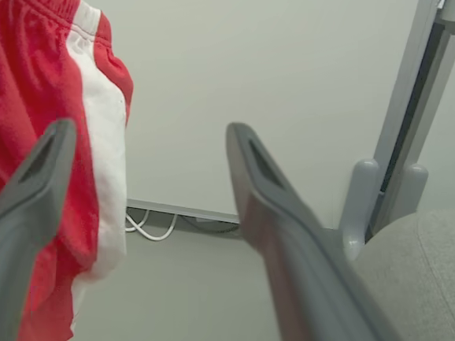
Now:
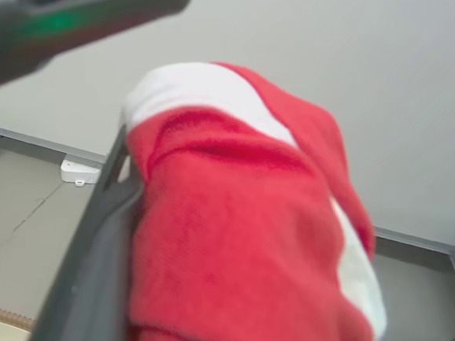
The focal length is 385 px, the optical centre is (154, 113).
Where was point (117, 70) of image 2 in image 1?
hidden
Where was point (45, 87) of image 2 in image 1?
out of view
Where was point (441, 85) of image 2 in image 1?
[302, 97]
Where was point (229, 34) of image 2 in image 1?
[137, 66]
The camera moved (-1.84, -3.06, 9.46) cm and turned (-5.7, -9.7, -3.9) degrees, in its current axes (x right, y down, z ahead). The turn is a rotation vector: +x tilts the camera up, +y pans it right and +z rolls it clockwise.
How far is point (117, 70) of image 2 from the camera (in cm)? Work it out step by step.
In image 1: hidden, so can't triangulate
Depth by eye ~ 68.3 cm
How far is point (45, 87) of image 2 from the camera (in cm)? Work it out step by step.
In image 1: out of view, so can't triangulate
Depth by eye ~ 77.2 cm
